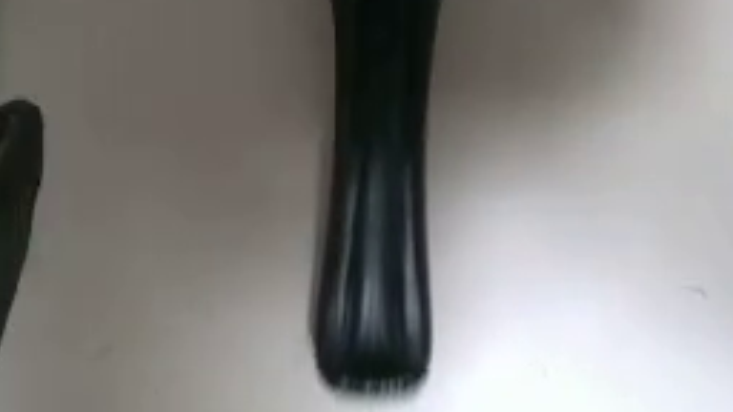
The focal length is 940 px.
camera-to-pixel (496, 247) distance - 19.6 cm
measured distance pixel (127, 87) to pixel (648, 353) - 12.2 cm
pixel (648, 353) range from camera - 20.3 cm
pixel (602, 187) / pixel (496, 247) distance - 2.5 cm
pixel (628, 72) distance from viewpoint - 18.8 cm
measured depth of pixel (127, 87) - 18.7 cm
